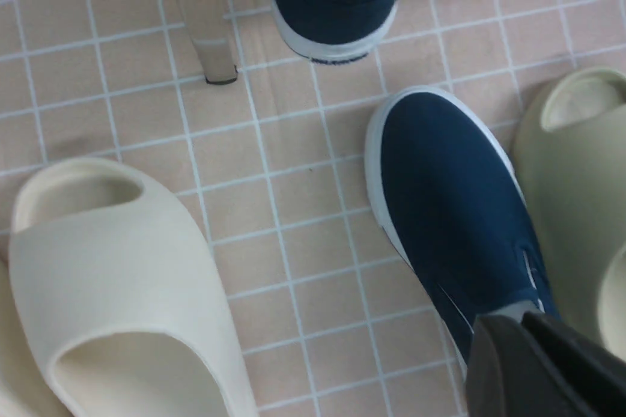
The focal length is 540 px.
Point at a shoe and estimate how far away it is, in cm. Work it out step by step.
Location: (331, 29)
Endpoints: (280, 32), (387, 32)
Apparent size = 387 − 280 = 107 px
Actual size ≈ 5.7 cm
Depth = focal length × actual size ÷ apparent size = 540 × 5.7 ÷ 107 = 28.8 cm
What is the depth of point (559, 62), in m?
0.403
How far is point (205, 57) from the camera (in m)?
0.331
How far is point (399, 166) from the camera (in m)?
0.341
